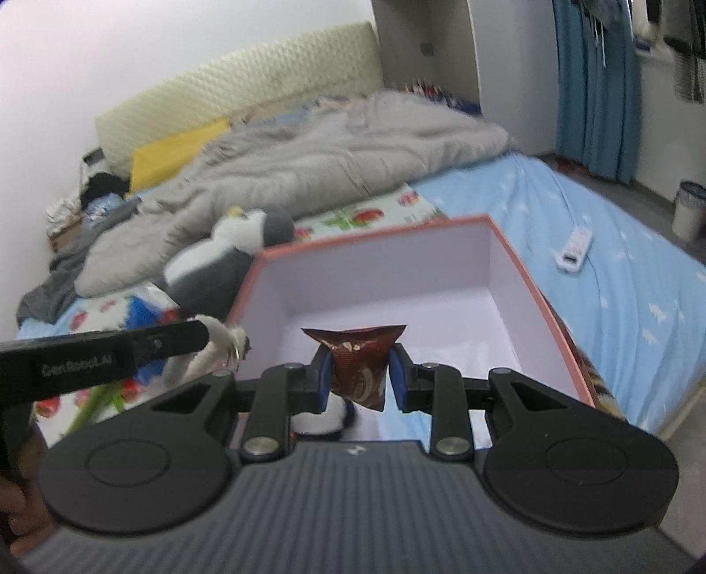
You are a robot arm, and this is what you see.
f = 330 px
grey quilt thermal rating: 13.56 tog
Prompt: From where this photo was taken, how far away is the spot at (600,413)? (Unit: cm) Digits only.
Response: 6.1

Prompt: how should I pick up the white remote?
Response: by its sides, avoid pressing buttons

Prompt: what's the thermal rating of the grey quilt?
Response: 13.56 tog

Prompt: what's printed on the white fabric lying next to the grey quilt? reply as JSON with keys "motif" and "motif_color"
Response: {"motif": "fruit with leaves", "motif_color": "red and green"}

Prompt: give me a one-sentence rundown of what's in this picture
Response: A black two-jaw gripper holds a shiny dark reddish packet over an open white box with a pink rim, with a messy bed behind it.

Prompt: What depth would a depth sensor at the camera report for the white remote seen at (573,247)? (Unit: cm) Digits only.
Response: 46.0

